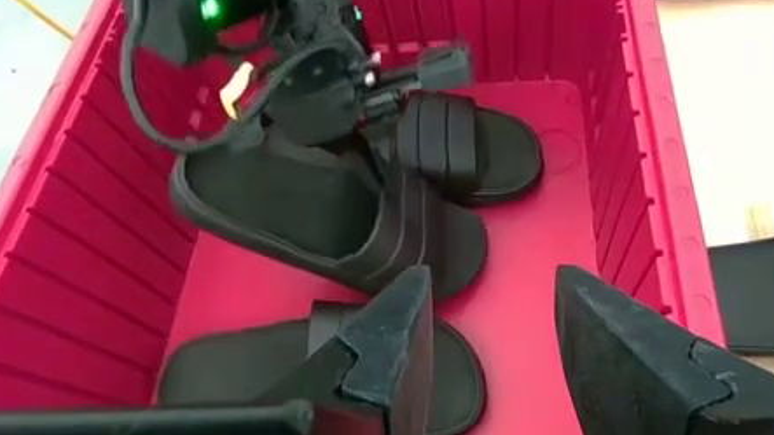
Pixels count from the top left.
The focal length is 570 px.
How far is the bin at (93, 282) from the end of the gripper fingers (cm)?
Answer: 41.4 cm
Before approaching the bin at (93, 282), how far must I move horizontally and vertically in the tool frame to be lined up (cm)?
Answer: left: 27.1 cm; down: 15.5 cm
